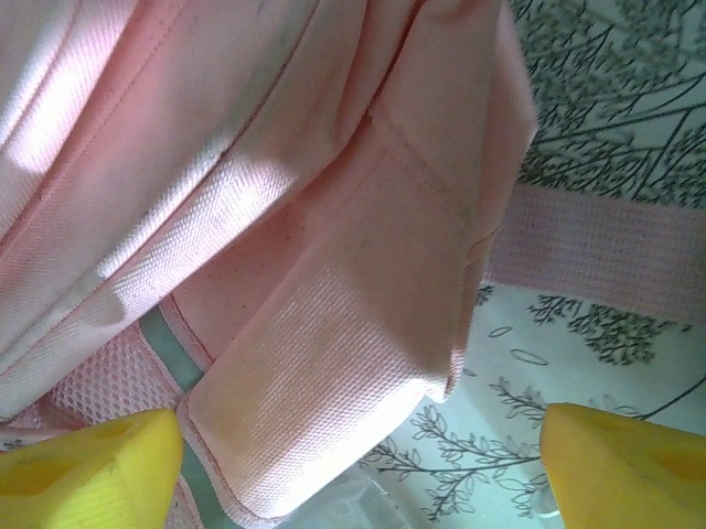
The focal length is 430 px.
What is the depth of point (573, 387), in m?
0.109
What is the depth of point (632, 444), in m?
0.070
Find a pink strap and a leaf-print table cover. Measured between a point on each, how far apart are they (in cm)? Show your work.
Pink strap: at (631, 256), depth ≈ 10.2 cm
Leaf-print table cover: at (616, 66), depth ≈ 9.9 cm
Difference across the image ≈ 4.5 cm
Depth difference = 10.2 − 9.9 = 0.3 cm
Total distance = √(difference across the image² + depth difference²) = √(4.5² + 0.3²) = 4.5 cm
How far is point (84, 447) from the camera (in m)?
0.073
